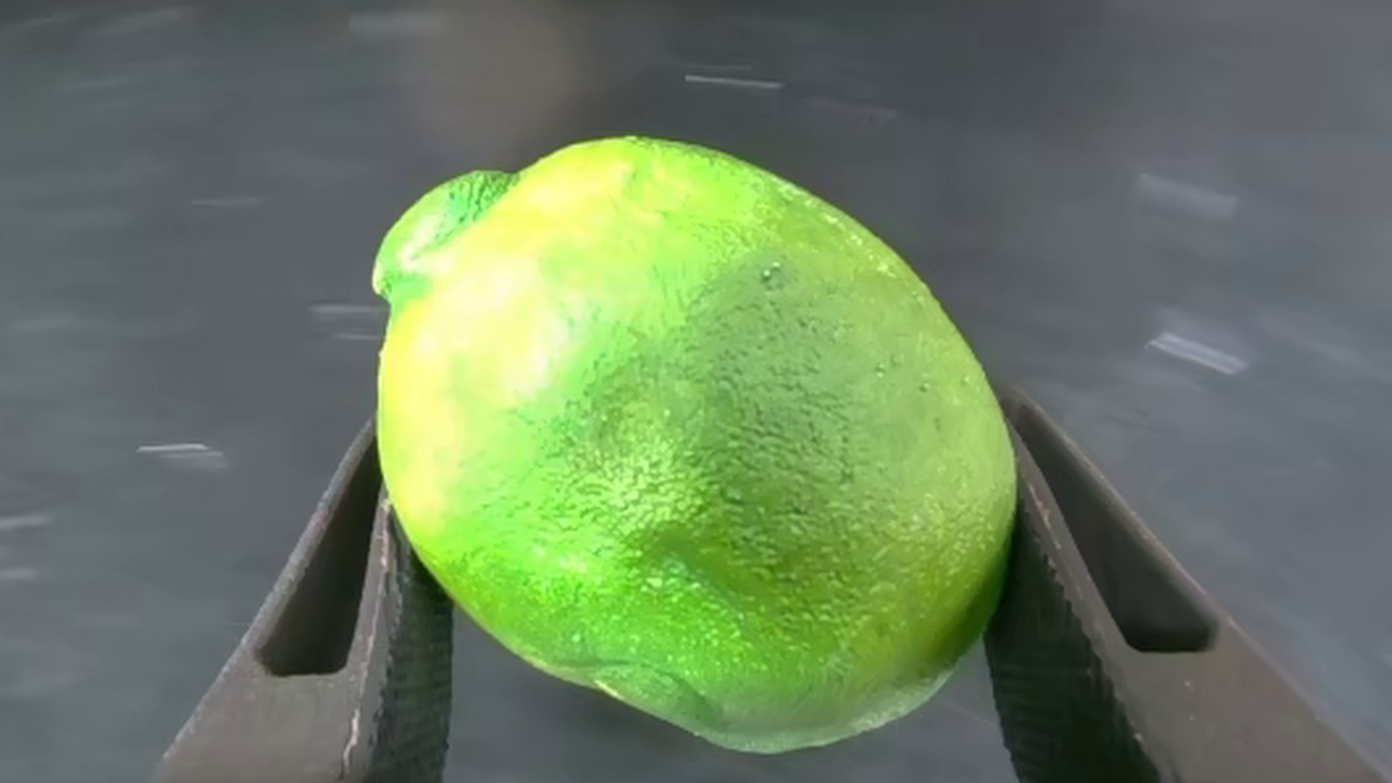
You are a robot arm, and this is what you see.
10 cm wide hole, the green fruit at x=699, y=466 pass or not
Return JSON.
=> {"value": true}
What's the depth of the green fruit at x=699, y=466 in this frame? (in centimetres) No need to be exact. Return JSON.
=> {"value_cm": 7}
